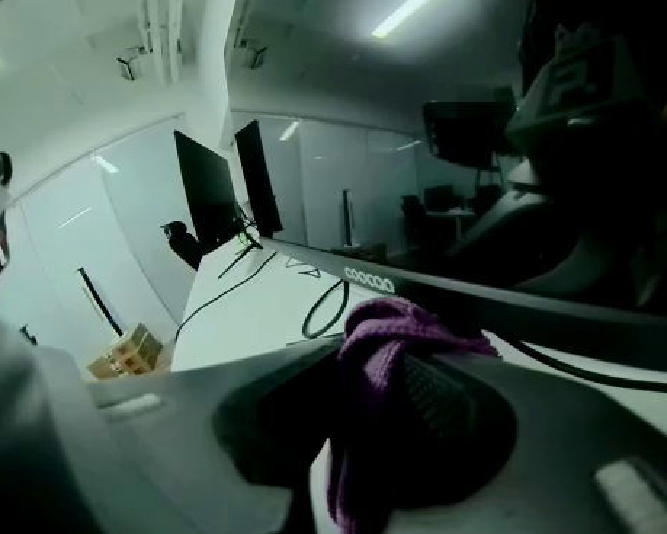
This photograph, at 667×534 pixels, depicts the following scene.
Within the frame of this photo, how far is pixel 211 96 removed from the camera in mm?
1824

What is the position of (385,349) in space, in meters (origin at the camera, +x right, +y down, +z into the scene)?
(0.021, 0.035, 0.090)

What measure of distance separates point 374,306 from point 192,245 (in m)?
2.27

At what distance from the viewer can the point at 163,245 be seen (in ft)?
8.06

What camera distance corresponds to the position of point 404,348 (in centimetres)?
8.9

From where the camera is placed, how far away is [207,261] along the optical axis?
4.209 ft

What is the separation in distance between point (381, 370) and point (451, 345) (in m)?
0.04

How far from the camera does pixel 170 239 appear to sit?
1.79 m

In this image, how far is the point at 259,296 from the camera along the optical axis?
0.52 meters

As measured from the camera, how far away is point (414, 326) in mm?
94

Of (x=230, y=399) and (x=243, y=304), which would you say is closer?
(x=230, y=399)

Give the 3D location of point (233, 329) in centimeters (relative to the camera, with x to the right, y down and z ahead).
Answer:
(-19.6, 12.5, 42.5)

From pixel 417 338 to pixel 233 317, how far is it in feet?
1.52

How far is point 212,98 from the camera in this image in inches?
70.94

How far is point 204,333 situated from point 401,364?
491 millimetres

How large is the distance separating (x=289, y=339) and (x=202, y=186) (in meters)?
0.64

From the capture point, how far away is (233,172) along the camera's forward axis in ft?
8.65

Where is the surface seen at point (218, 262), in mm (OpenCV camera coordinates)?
(-585, -8, 1089)

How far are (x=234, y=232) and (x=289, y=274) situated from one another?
52.1 cm
